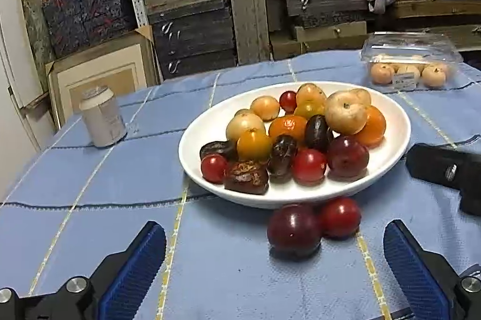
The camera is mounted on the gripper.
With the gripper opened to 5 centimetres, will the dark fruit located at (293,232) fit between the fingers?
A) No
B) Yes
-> B) Yes
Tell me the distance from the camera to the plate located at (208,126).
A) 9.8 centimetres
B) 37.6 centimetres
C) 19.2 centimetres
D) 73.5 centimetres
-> B) 37.6 centimetres
